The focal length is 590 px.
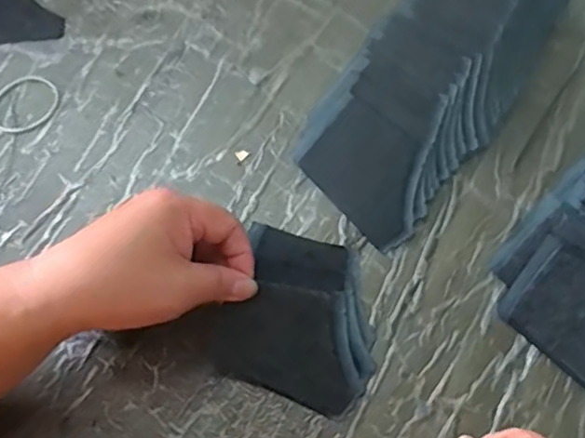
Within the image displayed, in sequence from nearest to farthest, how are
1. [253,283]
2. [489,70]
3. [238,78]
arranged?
[253,283]
[489,70]
[238,78]

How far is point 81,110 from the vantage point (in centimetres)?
45.3

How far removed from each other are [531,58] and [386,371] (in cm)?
24.6

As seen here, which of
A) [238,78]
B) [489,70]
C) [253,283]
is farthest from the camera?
[238,78]

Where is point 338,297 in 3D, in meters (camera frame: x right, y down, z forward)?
(0.031, 0.052, 0.391)

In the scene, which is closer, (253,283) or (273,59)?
(253,283)

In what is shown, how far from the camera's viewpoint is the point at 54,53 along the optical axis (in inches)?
18.44

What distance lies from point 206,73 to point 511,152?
9.20 inches

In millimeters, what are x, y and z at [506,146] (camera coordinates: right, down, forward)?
(157, -53, 421)

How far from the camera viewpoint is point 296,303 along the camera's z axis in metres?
0.378

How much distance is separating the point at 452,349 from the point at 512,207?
0.111 m

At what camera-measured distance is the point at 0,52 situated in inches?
18.51

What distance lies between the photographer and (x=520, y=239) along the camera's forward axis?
38.5 centimetres

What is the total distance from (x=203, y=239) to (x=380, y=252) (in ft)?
0.404

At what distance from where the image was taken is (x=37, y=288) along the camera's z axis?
310 mm

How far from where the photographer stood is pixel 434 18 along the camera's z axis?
418 mm

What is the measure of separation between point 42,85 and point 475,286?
1.125ft

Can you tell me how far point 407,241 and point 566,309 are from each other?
11.4cm

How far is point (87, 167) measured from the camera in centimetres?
44.0

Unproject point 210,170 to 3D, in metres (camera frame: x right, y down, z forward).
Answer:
(-0.056, -0.034, 0.435)

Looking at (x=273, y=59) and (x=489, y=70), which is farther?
(x=273, y=59)

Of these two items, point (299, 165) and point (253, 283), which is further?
point (299, 165)

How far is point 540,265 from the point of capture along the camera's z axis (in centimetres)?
37.1
